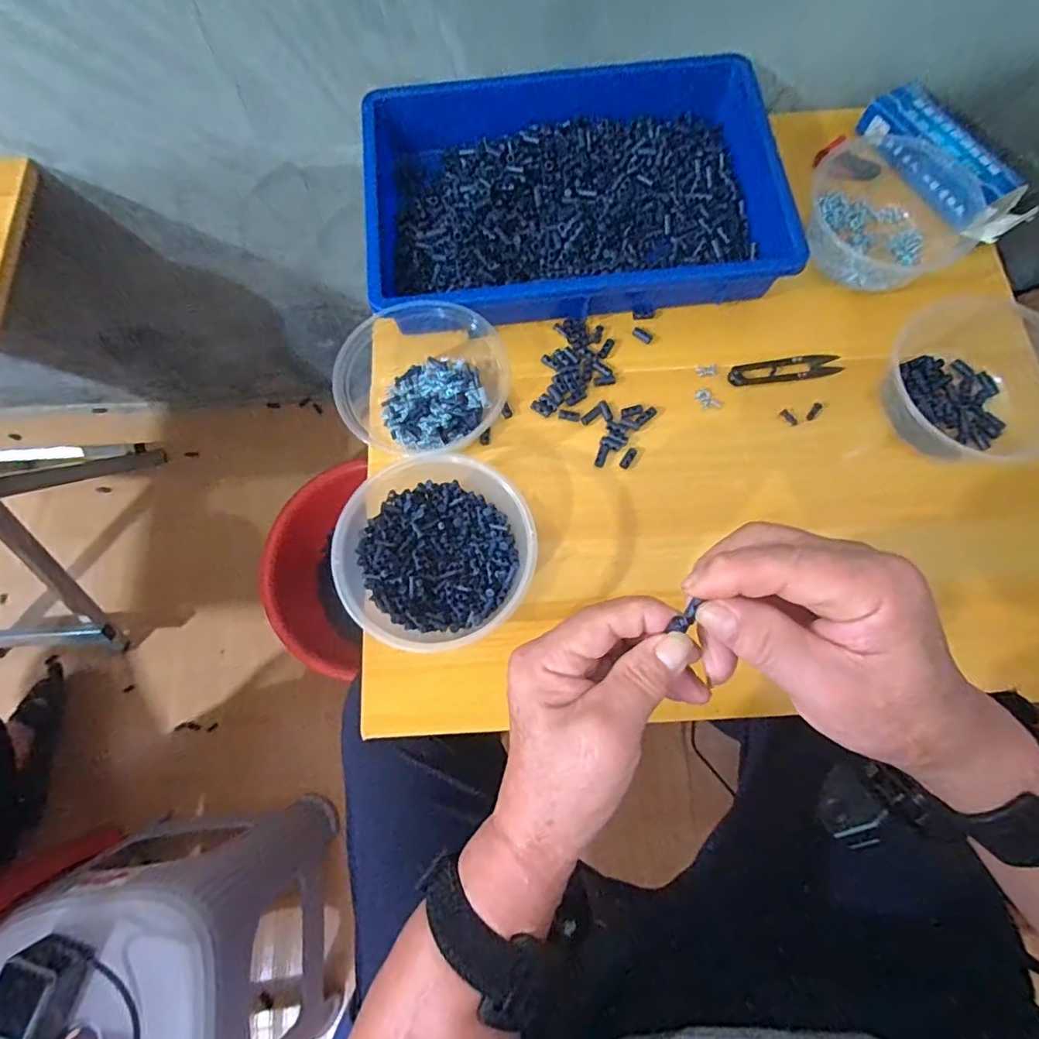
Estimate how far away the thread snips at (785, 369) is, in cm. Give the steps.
Edge pixels: (727, 381), (841, 365)
Physical size ≈ 10.1 cm
Size in the image = √((841 − 727)² + (381 − 365)²) = 115 px
Focal length ≈ 540 px
Depth = focal length × physical size / size in the image = 540 × 10.1 / 115 = 47.4 cm
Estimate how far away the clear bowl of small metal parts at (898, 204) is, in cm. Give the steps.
Edge pixels: (809, 214), (989, 214)
Physical size ≈ 16.5 cm
Size in the image = 989 − 809 = 180 px
Depth = focal length × physical size / size in the image = 540 × 16.5 / 180 = 49.5 cm
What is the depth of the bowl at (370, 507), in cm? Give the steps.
Edge pixels: (331, 552), (537, 552)
Physical size ≈ 15.8 cm
Size in the image = 537 − 331 = 206 px
Depth = focal length × physical size / size in the image = 540 × 15.8 / 206 = 41.4 cm
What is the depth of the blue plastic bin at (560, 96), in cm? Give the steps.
Edge pixels: (364, 215), (786, 172)
Physical size ≈ 39.3 cm
Size in the image = √((786 − 364)² + (215 − 172)²) = 424 px
Depth = focal length × physical size / size in the image = 540 × 39.3 / 424 = 50.1 cm
